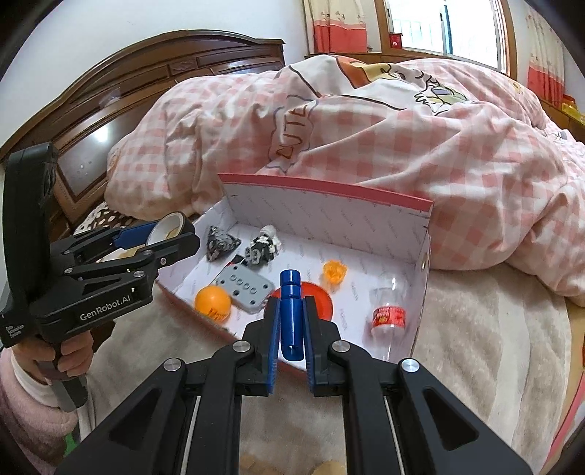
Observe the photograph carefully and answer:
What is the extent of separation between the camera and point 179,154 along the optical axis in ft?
1.052

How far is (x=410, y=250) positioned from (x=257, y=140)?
24.3cm

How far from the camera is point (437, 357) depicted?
0.522 feet

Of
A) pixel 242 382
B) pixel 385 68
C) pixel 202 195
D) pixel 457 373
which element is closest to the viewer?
pixel 242 382

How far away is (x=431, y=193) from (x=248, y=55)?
169.3cm

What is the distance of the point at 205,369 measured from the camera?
0.068m

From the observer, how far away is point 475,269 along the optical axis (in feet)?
0.644

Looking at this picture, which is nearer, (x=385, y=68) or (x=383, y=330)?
(x=383, y=330)

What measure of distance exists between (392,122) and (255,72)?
1537 millimetres

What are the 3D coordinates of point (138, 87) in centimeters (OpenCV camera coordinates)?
(-71.5, -73.3, 65.5)

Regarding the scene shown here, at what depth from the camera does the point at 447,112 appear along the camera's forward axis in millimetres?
170

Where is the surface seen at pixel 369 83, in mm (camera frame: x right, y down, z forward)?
(101, -216, 230)

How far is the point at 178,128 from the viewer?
311mm

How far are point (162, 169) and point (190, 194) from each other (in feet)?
0.241

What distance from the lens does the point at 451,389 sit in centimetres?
13.2

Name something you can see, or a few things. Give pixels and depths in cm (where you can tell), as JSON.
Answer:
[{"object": "orange ball", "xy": [213, 301], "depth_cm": 20.8}, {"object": "blue cylinder", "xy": [291, 311], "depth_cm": 11.2}, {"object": "clear bottle", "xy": [388, 311]}, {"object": "grey block", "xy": [244, 288], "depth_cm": 24.0}, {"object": "wooden headboard", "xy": [146, 80], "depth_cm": 67.9}]

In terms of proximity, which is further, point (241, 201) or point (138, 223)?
point (138, 223)

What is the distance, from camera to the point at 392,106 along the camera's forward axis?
0.196 meters
